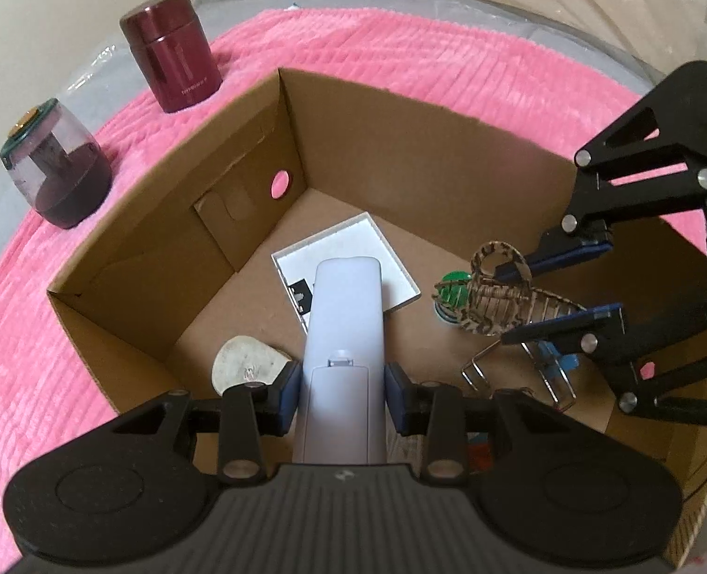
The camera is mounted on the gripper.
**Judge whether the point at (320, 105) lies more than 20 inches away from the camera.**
no

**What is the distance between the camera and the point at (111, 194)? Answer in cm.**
around 35.4 centimeters

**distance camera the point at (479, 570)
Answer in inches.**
around 1.3 inches

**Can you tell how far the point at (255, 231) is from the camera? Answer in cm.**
around 27.0 centimeters

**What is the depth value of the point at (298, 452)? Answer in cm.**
around 12.2 centimeters

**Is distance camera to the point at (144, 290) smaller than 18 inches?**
yes

